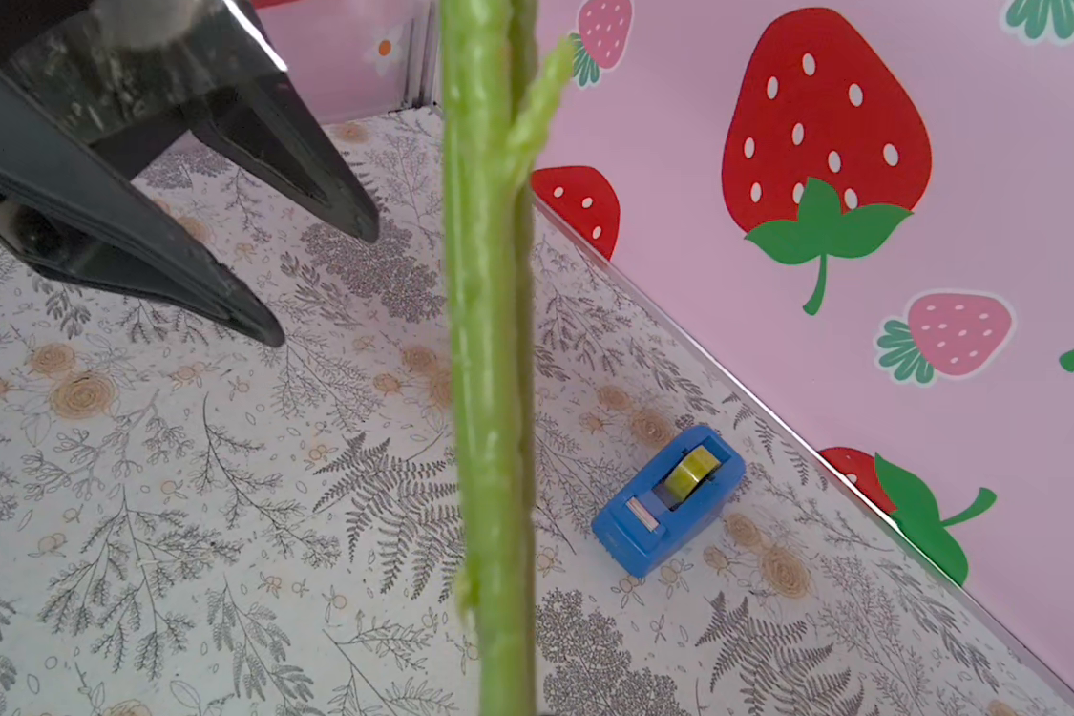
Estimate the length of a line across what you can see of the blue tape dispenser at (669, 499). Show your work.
Actual size ≈ 5.6 cm
Edges: (642, 471), (699, 529)
Apparent size = √((699 − 642)² + (529 − 471)²) = 81 px
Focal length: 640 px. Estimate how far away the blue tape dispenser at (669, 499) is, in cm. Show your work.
Depth = focal length × actual size / apparent size = 640 × 5.6 / 81 = 44.2 cm
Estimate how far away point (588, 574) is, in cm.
45.9
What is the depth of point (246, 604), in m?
0.389
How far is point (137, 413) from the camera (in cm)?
45.1
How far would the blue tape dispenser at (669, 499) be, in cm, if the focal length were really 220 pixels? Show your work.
Depth = focal length × actual size / apparent size = 220 × 5.6 / 81 = 15.2 cm
